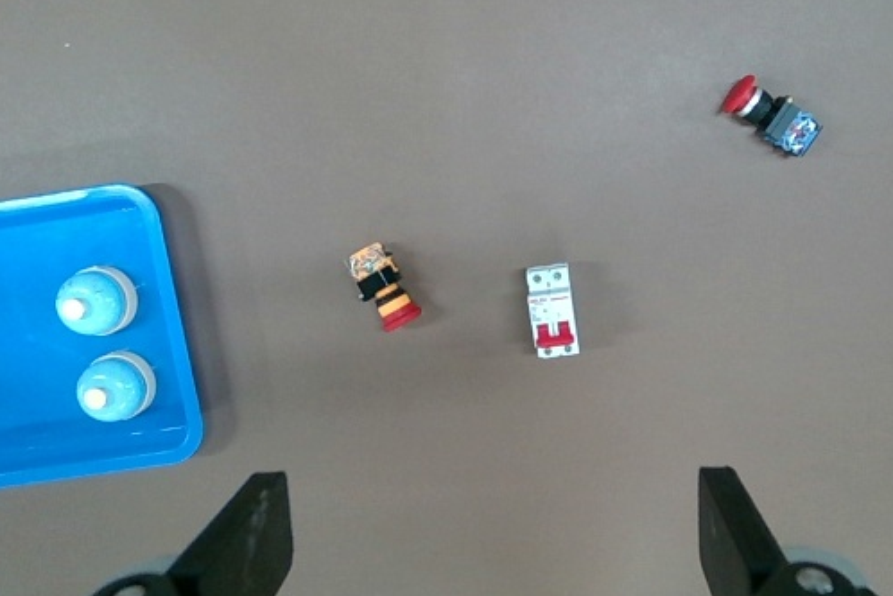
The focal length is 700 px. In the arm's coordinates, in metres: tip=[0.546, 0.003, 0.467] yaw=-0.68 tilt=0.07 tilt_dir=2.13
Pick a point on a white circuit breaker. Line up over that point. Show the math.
White circuit breaker: at (549, 284)
Spot straight below the gripper: (558, 245)
Gap right in the picture ≈ -0.007 m
Gap up in the picture ≈ -0.028 m
Picture right, in the arm's axes = (cos(yaw), sin(yaw)) = (cos(-0.68), sin(-0.68)) = (0.778, -0.629)
Picture up, in the arm's axes = (-sin(yaw), cos(yaw)) = (0.629, 0.778)
Move = gap right × picture right + gap up × picture up = -0.007 × (0.778, -0.629) + (-0.028) × (0.629, 0.778) = (-0.023, -0.017) m
New position = tip + move = (0.546, 0.003) + (-0.023, -0.017) = (0.523, -0.014) m
Distance to move = √((-0.023)² + (-0.017)²) = 0.029 m
Already lined up (within 0.02 m)? 0.029 ≥ 0.02, so no
